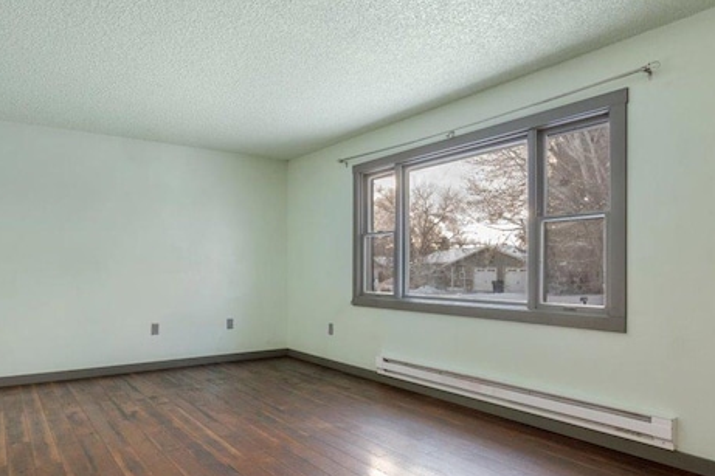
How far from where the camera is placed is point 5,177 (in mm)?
4395

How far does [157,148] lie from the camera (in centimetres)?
529

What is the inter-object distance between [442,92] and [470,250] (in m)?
1.29

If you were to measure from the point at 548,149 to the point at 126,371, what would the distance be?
4.49 m

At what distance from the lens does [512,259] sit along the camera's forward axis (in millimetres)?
3765

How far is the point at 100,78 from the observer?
3.48 metres

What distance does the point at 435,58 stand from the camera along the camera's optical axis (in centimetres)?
326

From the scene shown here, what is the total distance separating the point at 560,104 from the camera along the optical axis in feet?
11.1

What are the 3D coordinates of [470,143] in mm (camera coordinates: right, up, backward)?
(895, 751, -3990)

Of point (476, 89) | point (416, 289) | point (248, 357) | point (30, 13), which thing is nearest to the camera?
point (30, 13)

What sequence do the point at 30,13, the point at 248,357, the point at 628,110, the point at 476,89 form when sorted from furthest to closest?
the point at 248,357 > the point at 476,89 > the point at 628,110 > the point at 30,13

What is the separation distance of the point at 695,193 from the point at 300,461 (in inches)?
104

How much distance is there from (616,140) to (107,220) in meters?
4.57

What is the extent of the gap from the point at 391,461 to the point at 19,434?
2.46 metres

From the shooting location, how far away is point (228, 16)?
2656mm

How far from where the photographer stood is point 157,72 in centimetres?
338

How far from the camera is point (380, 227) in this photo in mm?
5002

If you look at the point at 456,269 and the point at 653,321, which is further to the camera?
the point at 456,269

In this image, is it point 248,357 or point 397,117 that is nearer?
point 397,117

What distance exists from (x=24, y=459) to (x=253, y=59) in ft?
9.22

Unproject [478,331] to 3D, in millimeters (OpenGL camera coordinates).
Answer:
(931, -728, -3828)

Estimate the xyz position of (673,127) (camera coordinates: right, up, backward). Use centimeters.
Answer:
(176, 61, -287)

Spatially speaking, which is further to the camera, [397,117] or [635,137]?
[397,117]
